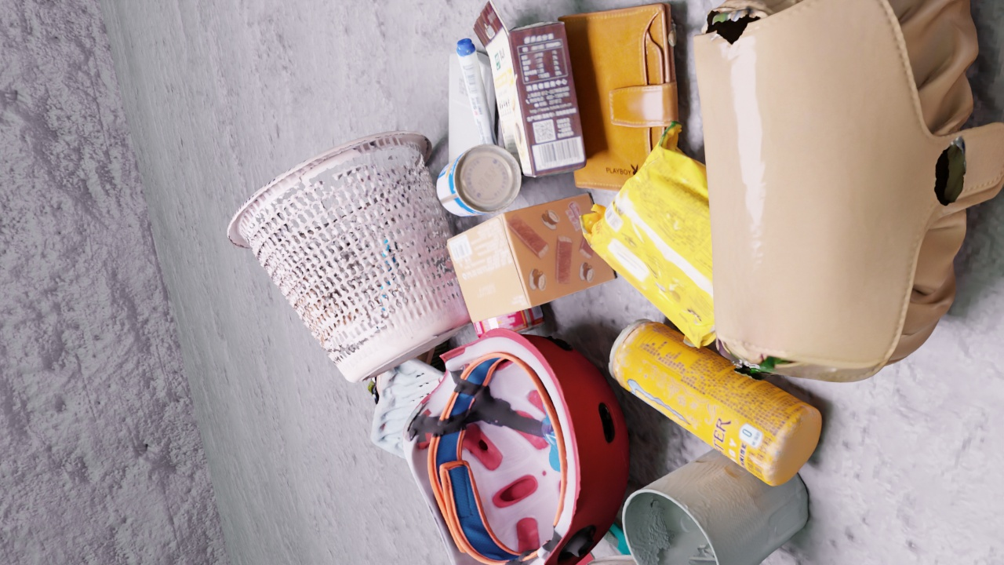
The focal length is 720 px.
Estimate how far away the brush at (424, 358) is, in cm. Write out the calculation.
Opposite edges: (371, 393), (441, 341)
Physical size across the view ≈ 10.6 cm
Size in pixels = sqrt((441 - 371)^2 + (393 - 341)^2) = 87 px
Distance = focal length * physical size / size in pixels = 720 * 10.6 / 87 = 87.7 cm
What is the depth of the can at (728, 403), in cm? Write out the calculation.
Opposite edges: (621, 331), (810, 458)
Physical size across the view ≈ 16.1 cm
Size in pixels = sqrt((810 - 621)^2 + (458 - 331)^2) = 228 px
Distance = focal length * physical size / size in pixels = 720 * 16.1 / 228 = 50.8 cm
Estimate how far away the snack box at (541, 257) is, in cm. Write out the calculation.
Opposite edges: (446, 248), (593, 205)
Physical size across the view ≈ 12.9 cm
Size in pixels = sqrt((593 - 446)^2 + (248 - 205)^2) = 153 px
Distance = focal length * physical size / size in pixels = 720 * 12.9 / 153 = 60.7 cm
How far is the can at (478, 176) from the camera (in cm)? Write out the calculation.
Opposite edges: (437, 180), (521, 180)
Physical size across the view ≈ 7.2 cm
Size in pixels = 521 - 437 = 84 px
Distance = focal length * physical size / size in pixels = 720 * 7.2 / 84 = 61.7 cm
